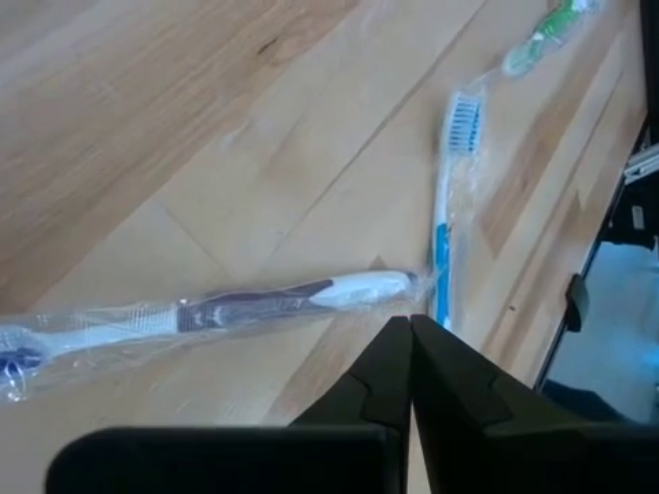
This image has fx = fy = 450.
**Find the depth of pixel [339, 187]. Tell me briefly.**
Roughly 7.1 inches from the viewpoint.

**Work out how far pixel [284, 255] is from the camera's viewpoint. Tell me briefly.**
Depth: 6.6 inches.

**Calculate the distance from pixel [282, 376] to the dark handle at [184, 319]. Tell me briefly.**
Best guess: 2.0 inches.

